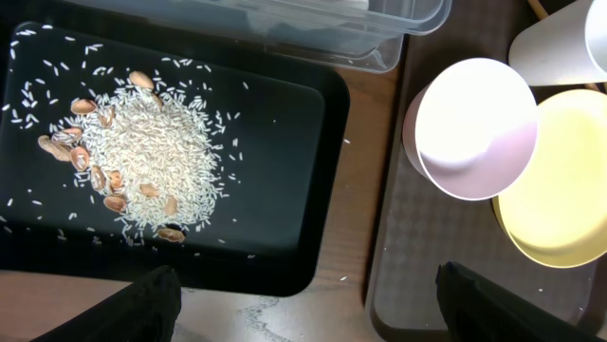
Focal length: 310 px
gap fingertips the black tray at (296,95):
20.6 centimetres.
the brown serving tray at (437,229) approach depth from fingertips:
18.5 centimetres.
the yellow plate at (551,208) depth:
33.3 centimetres.
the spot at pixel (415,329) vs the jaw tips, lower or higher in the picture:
Lower.
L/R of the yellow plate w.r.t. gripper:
Right.
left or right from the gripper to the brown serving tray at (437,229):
Right.
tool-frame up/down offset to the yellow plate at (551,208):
11.1 centimetres down.
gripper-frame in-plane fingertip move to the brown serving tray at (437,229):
13.5 centimetres right and 11.9 centimetres down.
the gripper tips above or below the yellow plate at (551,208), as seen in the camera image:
Below.
